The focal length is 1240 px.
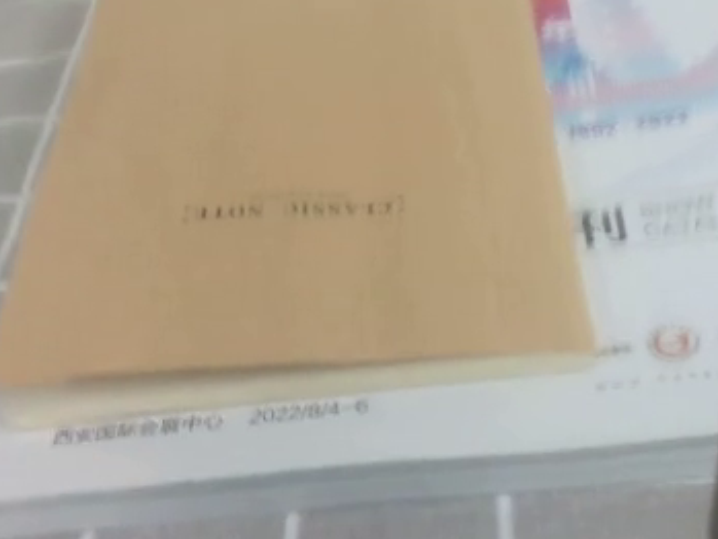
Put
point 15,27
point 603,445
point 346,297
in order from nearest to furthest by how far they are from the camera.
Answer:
point 603,445 → point 346,297 → point 15,27

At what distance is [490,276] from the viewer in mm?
297

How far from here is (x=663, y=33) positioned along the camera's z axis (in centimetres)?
36.9

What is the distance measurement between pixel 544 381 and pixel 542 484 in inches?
0.91

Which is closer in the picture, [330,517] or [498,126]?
[330,517]

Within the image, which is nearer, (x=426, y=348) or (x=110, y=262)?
(x=426, y=348)

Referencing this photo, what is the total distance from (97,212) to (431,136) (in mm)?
92

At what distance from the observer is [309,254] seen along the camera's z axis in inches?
12.14

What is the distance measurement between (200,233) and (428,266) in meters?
0.061

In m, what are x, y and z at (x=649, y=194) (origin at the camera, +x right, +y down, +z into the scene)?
(0.074, -0.019, 0.321)

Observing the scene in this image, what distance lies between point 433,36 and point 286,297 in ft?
0.370

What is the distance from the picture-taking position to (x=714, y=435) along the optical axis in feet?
0.871

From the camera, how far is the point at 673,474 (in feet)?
0.888

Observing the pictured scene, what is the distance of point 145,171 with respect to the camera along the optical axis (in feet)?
1.115

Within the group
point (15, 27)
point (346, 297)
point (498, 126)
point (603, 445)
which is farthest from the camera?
point (15, 27)

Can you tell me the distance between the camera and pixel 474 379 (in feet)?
0.931

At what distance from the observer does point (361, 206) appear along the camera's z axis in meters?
0.319

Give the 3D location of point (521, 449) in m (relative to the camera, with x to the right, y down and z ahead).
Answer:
(0.035, 0.039, 0.270)

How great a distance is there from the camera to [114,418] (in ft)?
0.970

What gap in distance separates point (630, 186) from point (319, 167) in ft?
0.267

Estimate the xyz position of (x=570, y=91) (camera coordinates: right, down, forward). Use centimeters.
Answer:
(6.1, -5.1, 35.6)

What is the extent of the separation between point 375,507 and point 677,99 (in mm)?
148

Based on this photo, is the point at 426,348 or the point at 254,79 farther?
the point at 254,79
